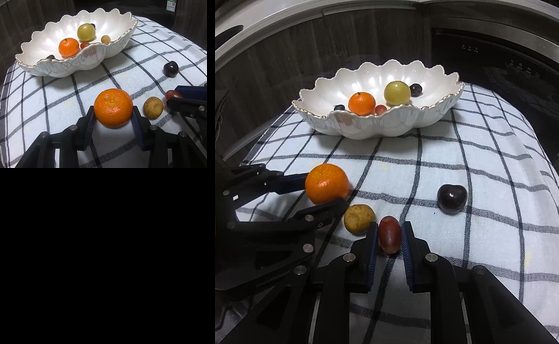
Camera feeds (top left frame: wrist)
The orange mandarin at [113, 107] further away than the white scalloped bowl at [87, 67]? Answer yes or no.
No
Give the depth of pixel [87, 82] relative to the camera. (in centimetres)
About 17.3 cm
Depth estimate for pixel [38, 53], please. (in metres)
About 0.226 m
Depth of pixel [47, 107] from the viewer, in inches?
About 5.9 in
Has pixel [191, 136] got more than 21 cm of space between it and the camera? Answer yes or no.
No
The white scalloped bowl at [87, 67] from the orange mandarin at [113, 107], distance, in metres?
About 0.078 m
